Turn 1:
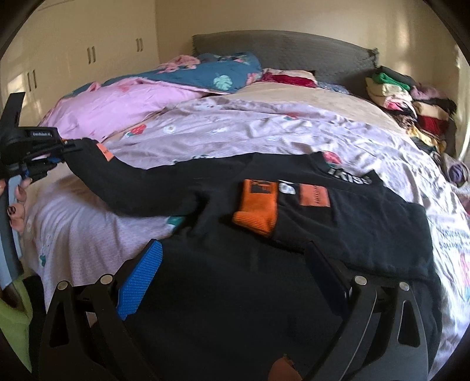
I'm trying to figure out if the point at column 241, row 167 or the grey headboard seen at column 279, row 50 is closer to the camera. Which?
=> the point at column 241, row 167
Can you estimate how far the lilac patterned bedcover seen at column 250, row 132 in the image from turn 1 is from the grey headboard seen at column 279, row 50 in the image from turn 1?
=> about 172.0cm
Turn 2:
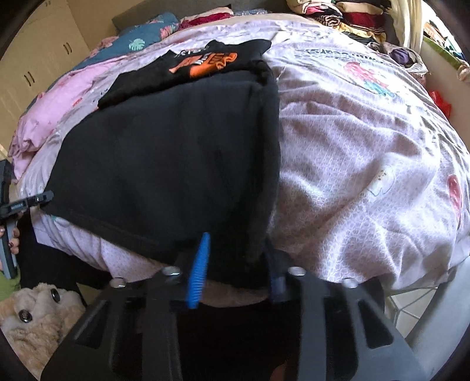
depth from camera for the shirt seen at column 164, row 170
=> about 14.6cm
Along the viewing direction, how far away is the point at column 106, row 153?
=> about 18.3cm
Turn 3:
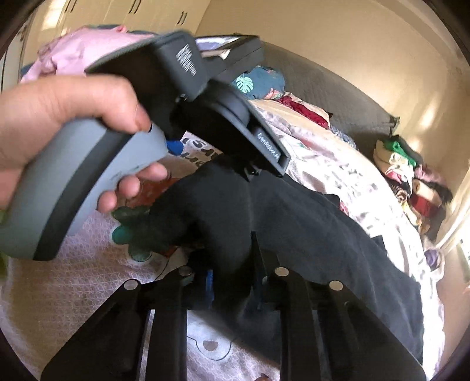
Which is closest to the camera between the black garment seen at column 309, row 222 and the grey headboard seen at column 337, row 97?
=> the black garment
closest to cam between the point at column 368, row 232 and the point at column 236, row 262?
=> the point at column 236, row 262
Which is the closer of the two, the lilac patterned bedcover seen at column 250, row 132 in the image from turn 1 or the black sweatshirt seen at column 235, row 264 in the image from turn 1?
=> the black sweatshirt
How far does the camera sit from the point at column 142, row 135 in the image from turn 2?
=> about 17.5cm
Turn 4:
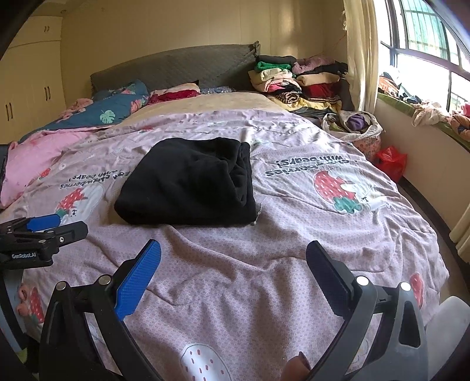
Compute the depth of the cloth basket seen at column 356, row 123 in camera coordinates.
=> about 112.1cm
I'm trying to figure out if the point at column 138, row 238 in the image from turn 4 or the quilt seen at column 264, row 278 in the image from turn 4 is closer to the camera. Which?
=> the quilt seen at column 264, row 278 in the image from turn 4
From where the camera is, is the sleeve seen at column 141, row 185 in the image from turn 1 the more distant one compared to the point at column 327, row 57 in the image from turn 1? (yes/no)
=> no
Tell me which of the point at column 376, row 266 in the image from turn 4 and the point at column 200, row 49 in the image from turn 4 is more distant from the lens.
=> the point at column 200, row 49 in the image from turn 4
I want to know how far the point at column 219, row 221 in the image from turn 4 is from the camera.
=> about 23.4cm
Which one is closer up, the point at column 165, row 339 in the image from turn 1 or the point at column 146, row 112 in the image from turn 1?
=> the point at column 165, row 339 in the image from turn 1
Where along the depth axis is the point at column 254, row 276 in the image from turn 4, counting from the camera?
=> about 17.4cm
